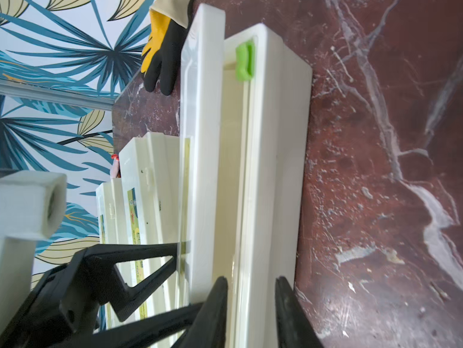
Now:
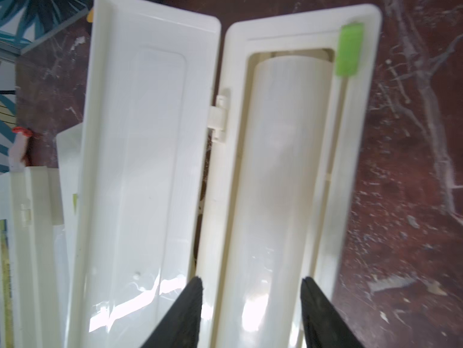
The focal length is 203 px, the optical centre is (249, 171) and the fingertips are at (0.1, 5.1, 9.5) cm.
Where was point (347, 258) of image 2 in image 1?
[317, 233]
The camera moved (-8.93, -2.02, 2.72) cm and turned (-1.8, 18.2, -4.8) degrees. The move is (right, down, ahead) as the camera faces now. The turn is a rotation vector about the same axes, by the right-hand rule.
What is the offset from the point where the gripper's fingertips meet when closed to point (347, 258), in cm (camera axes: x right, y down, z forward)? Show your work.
In image 1: (317, 233)
Lens distortion: small
Without the rotation = (317, 233) rotated by (1.8, -18.2, 4.8) degrees = (245, 226)
Shift in x = 245 − 347 = -102 px
Pixels from centre = 245 − 249 = -4 px
Depth = (focal length × move right − pixels from centre × move ahead) / shift = (203 × (-8.93) − (-4) × 2.72) / (-102) = (-1812.79 − (-10.88)) / (-102) = -1801.91 / (-102) = 17.7 cm
Right of the camera ≈ 8.5 cm
Down from the camera ≈ 7.0 cm
Offset = (right, down, depth) − fingertips = (8.5, 7.0, 17.7) − (0.1, 5.1, 9.5) = (8.4, 1.9, 8.2) cm
Between the fingers? no
